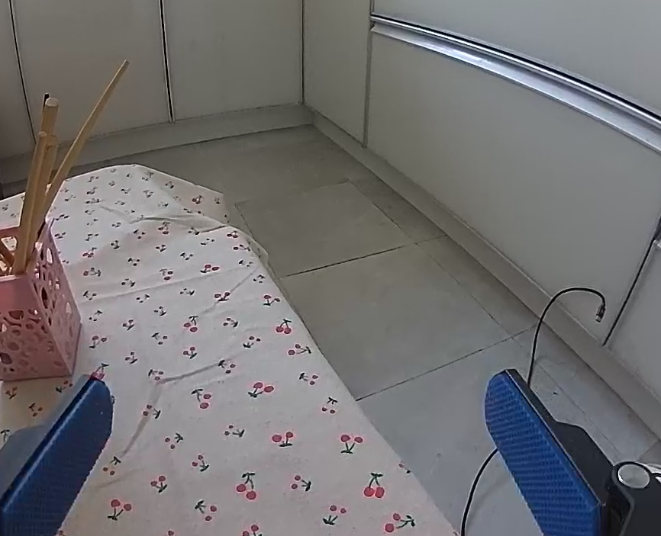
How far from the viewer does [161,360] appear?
0.337m

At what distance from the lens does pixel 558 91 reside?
0.561 m

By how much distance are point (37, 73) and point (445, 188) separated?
1045 millimetres

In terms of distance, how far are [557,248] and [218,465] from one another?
0.574 m

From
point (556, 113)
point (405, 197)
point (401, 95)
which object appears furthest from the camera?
point (405, 197)

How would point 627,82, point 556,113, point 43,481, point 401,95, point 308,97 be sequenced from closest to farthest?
point 43,481 < point 627,82 < point 556,113 < point 401,95 < point 308,97

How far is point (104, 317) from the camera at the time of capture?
37.0cm

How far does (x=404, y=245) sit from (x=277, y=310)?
0.589 metres

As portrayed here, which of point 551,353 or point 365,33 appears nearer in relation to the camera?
point 551,353

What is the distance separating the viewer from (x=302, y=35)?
1.252 metres

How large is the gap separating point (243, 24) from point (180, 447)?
3.915 ft

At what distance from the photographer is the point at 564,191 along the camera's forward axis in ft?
1.986

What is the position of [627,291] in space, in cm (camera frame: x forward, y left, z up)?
(53.7, -39.7, -3.5)

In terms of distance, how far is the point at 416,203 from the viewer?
3.441 feet

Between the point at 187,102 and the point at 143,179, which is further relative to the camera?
the point at 187,102

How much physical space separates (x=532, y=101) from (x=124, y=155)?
1.090 meters

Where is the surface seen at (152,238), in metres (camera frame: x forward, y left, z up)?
(0.464, 0.185, 0.030)

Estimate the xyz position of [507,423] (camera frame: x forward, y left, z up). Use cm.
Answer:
(9.5, -4.0, -3.5)

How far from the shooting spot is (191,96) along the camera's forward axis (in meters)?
1.222

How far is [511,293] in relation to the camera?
82.4 cm

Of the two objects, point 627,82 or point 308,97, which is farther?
point 308,97

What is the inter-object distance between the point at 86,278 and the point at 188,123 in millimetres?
988

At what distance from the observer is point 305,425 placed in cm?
29.9
